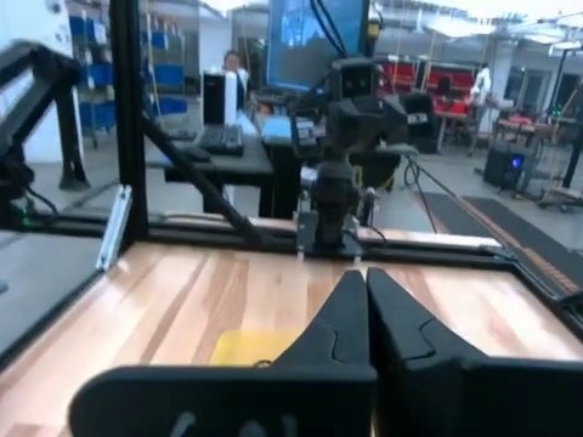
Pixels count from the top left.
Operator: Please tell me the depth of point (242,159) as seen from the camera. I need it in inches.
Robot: 52 inches or so.
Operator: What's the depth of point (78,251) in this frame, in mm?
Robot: Approximately 812 millimeters.
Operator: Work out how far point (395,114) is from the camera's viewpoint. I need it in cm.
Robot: Roughly 48 centimeters from the viewpoint.
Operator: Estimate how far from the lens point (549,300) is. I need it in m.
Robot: Its depth is about 0.65 meters.
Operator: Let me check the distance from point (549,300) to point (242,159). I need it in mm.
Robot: Estimated: 958 millimeters.
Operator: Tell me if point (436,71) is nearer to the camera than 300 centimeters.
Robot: no
